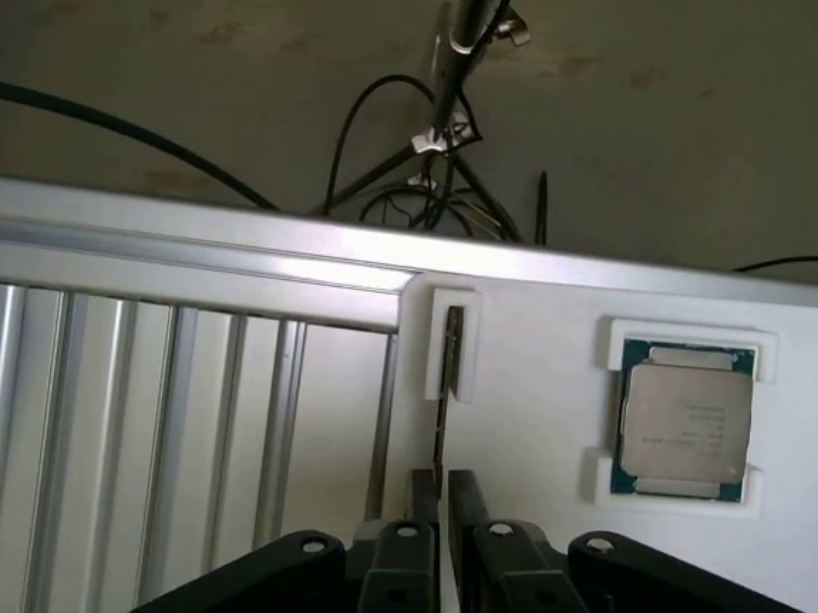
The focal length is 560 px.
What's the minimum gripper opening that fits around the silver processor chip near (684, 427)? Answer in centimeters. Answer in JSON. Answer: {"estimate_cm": 4.3}
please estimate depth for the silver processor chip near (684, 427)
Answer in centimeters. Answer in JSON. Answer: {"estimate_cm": 18.6}
